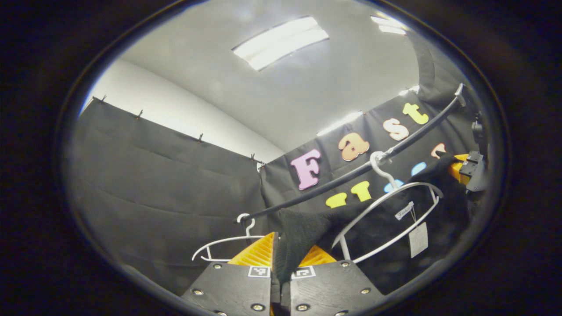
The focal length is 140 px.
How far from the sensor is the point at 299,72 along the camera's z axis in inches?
69.56

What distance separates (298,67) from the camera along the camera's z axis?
66.79 inches

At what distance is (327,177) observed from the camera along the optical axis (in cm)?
105.7

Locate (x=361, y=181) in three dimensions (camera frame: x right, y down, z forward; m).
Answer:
(0.570, 0.176, 0.865)

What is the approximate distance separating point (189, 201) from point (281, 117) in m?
2.209

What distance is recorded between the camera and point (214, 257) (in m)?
0.552

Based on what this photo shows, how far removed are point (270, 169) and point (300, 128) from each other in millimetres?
1626

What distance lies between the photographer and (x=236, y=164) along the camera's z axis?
133.3cm

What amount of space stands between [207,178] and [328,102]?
2364 mm

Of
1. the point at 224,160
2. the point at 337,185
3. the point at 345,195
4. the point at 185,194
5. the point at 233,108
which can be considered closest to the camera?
the point at 337,185

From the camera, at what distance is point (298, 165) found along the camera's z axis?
128.3 cm

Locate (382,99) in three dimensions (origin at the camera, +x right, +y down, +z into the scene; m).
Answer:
(2.083, -1.391, 2.041)

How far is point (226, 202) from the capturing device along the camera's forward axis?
3.101 ft

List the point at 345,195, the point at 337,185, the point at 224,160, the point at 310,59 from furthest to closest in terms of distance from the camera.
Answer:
1. the point at 310,59
2. the point at 224,160
3. the point at 345,195
4. the point at 337,185

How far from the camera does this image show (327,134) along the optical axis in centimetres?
124.4

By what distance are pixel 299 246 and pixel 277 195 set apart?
118.7cm

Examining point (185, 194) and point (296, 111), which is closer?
point (185, 194)

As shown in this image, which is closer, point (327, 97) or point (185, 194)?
point (185, 194)

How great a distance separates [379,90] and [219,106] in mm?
2996

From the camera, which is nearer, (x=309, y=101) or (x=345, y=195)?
(x=345, y=195)

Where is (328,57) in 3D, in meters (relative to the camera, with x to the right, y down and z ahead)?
(0.733, -1.781, 1.505)

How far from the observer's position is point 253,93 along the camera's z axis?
2.014 metres

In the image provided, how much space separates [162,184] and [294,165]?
110.7 centimetres
